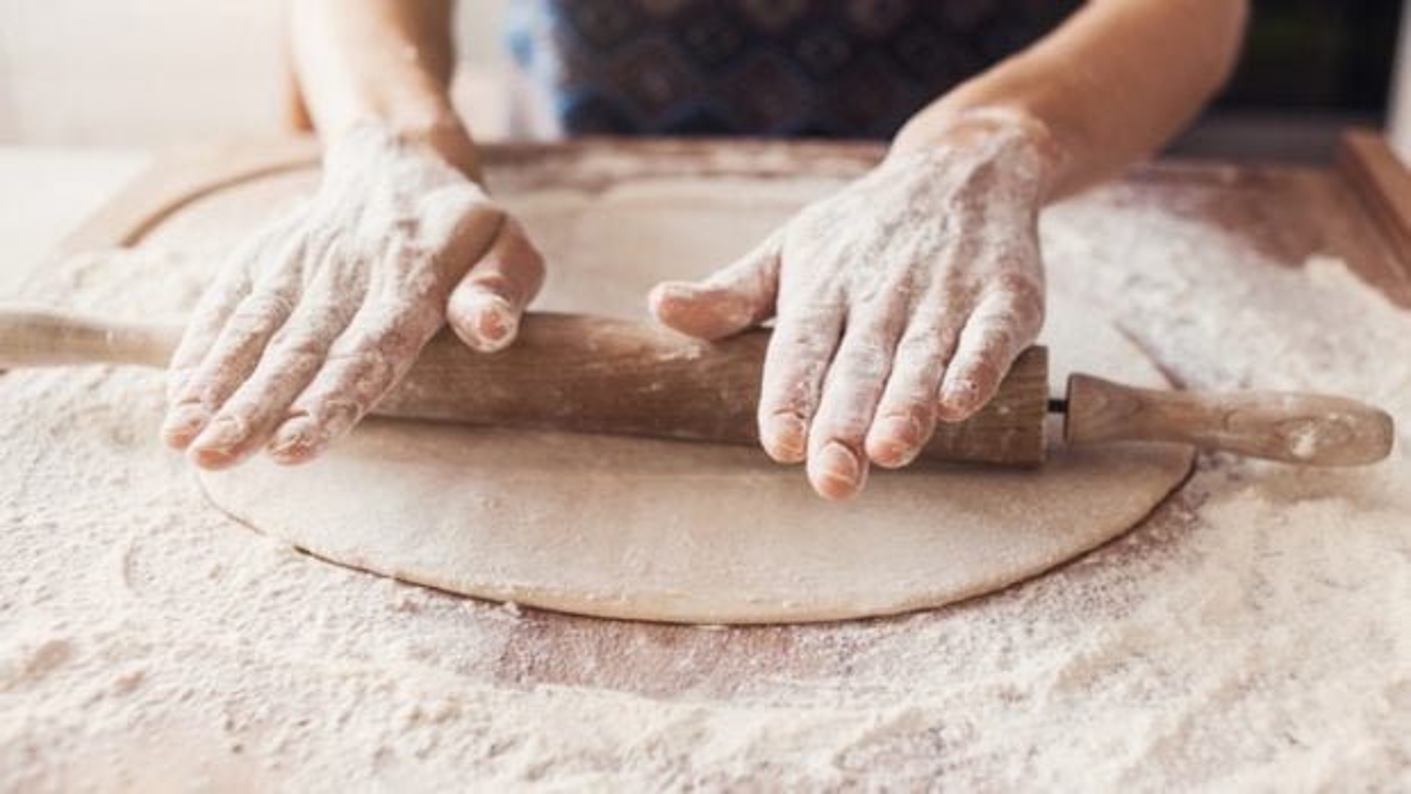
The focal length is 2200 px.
distance from the rolled dough near <692, 492> to the spot at pixel <408, 644> (mm): 136
distance from the spot at pixel <399, 604> to the rolling pin handle near <1232, 422> (mm): 321
distance from the spot at pixel <1368, 506> to the spot at pixel <340, 344> (mm): 390
